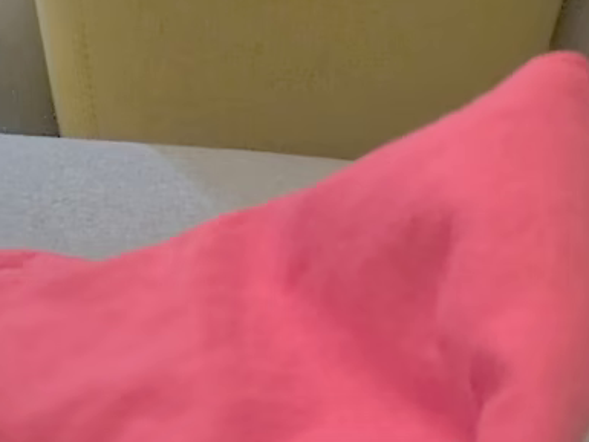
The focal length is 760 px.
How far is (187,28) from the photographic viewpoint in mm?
480

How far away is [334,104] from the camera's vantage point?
512 mm

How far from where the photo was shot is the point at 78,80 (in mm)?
518

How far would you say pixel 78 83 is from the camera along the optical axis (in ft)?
1.699

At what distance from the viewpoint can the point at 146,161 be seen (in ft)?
1.303

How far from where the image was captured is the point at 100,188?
0.364 metres

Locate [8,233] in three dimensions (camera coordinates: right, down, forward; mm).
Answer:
(-102, 7, 323)

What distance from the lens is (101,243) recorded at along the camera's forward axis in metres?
0.325

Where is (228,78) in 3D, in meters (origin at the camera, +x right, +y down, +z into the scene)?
(-0.034, -0.080, 0.498)

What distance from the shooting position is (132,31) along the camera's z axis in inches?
19.08

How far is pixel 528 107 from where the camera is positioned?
11.7 cm
